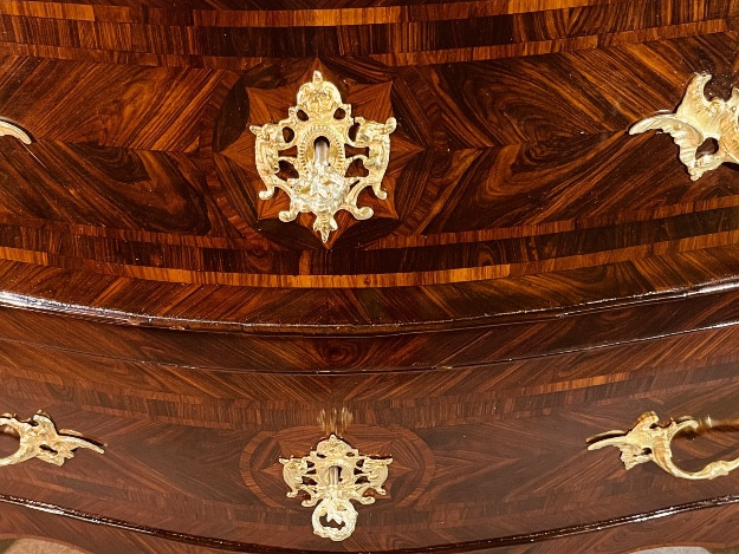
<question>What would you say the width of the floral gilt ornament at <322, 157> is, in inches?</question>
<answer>~2.8in</answer>
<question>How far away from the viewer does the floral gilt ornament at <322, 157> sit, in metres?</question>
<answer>~0.682m</answer>
